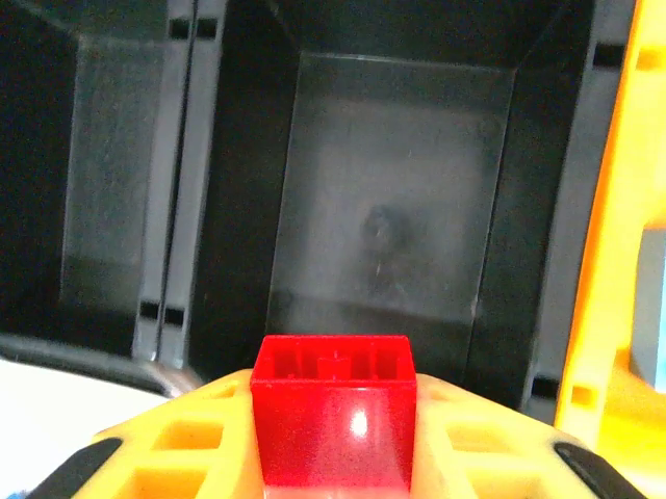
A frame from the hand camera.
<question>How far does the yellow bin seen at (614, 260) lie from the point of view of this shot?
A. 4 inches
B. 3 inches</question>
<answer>A</answer>
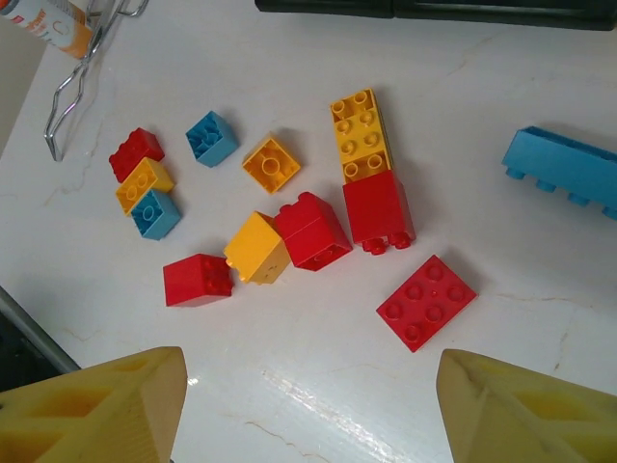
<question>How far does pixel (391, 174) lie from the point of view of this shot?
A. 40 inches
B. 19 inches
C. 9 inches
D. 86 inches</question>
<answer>C</answer>
